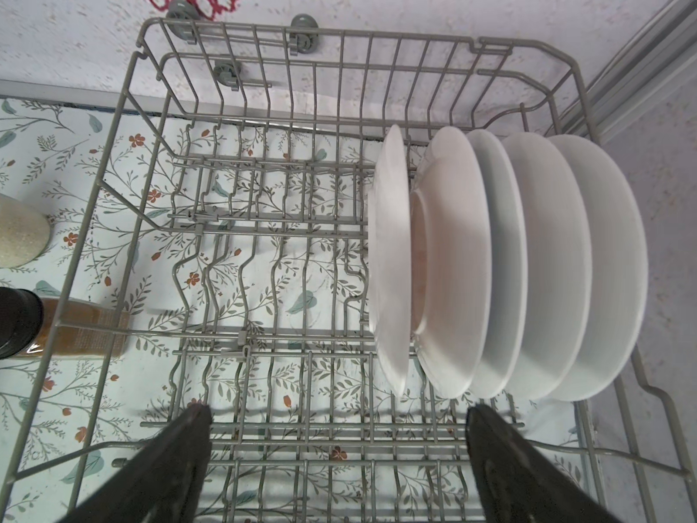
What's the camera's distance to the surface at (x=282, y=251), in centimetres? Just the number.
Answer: 31.1
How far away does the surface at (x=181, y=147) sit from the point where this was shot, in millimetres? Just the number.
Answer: 343
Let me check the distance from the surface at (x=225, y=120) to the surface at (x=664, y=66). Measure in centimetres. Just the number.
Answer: 45.6
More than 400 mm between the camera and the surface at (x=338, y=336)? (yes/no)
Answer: no
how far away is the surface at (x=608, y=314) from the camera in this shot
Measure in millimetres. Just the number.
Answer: 150
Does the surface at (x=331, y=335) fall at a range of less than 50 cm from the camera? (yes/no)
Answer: yes
